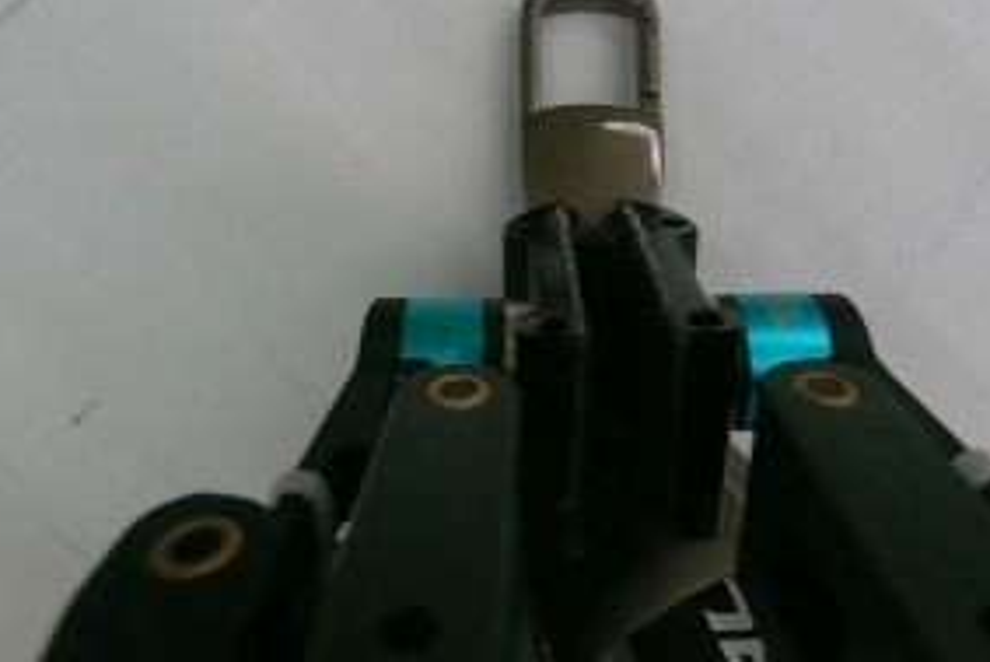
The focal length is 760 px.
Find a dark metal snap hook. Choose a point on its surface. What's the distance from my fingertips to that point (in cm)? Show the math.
Where the fingertips would meet: pixel (572, 299), depth ≈ 11.2 cm
Dark metal snap hook: pixel (596, 85), depth ≈ 11.8 cm
Forward = object depth - fingertip depth = 11.8 - 11.2 = 0.6 cm
Right of the fingertips ≈ 0.4 cm
Down from the fingertips ≈ -3.3 cm
Straight-line distance = sqrt(forward^2 + right^2 + down^2) = sqrt(0.6^2 + 0.4^2 + (-3.3)^2) = 3.4 cm
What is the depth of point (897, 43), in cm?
12.2
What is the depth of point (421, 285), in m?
0.112
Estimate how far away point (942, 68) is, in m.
0.122
